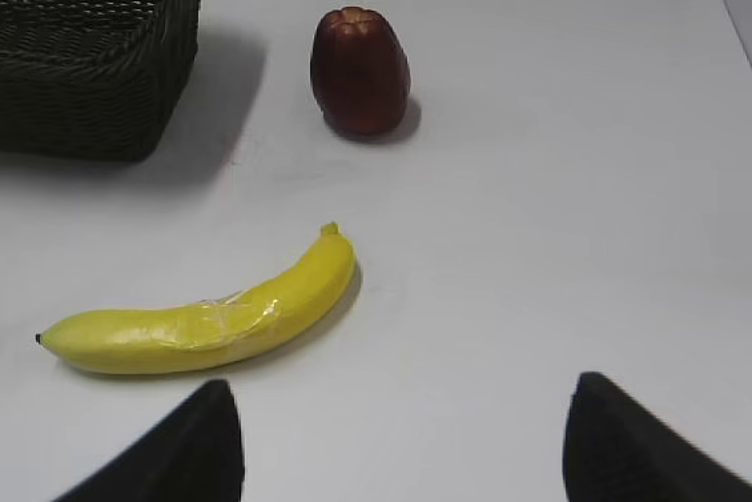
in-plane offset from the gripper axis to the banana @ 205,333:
left: 0.103 m, then down: 0.088 m
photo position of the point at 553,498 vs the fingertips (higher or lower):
lower
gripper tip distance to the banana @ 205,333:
0.250 m
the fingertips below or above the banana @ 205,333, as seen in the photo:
below
